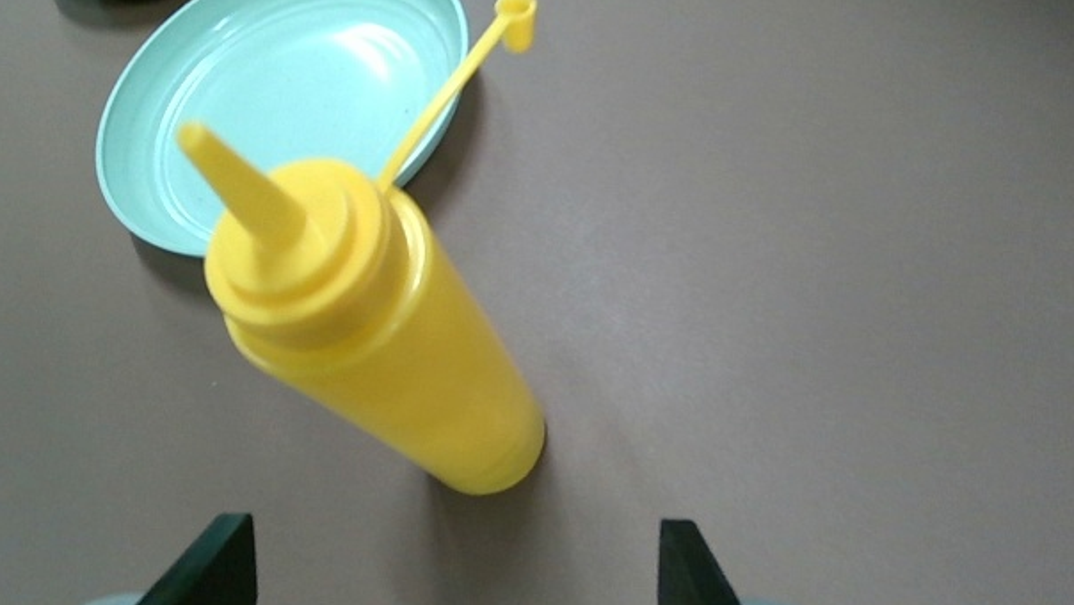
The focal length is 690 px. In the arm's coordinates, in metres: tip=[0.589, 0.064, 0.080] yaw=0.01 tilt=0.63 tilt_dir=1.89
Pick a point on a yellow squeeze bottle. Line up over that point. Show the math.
Yellow squeeze bottle: pixel (336, 289)
Where the gripper would land: (531, 567)
Offset right in the picture ≈ -0.007 m
Offset up in the picture ≈ 0.034 m
Picture right, in the arm's axes = (cos(yaw), sin(yaw)) = (cos(0.01), sin(0.01)) = (1.000, 0.010)
Picture up, in the arm's axes = (-sin(yaw), cos(yaw)) = (-0.010, 1.000)
Move = offset right × picture right + offset up × picture up = -0.007 × (1.000, 0.010) + 0.034 × (-0.010, 1.000) = (-0.007, 0.034) m
New position = tip + move = (0.589, 0.064) + (-0.007, 0.034) = (0.582, 0.098) m
Distance to move = √((-0.007)² + 0.034²) = 0.035 m
Lined up already (within 0.02 m)? 0.035 ≥ 0.02, so no
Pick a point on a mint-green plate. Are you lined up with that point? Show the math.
Mint-green plate: pixel (317, 50)
Where the gripper would land: (531, 567)
Offset right in the picture ≈ -0.110 m
Offset up in the picture ≈ 0.266 m
Picture right, in the arm's axes = (cos(yaw), sin(yaw)) = (cos(0.01), sin(0.01)) = (1.000, 0.010)
Picture up, in the arm's axes = (-sin(yaw), cos(yaw)) = (-0.010, 1.000)
Move = offset right × picture right + offset up × picture up = -0.110 × (1.000, 0.010) + 0.266 × (-0.010, 1.000) = (-0.113, 0.265) m
New position = tip + move = (0.589, 0.064) + (-0.113, 0.265) = (0.476, 0.329) m
Distance to move = √((-0.113)² + 0.265²) = 0.288 m
Lined up (within 0.02 m)? 0.288 ≥ 0.02, so no
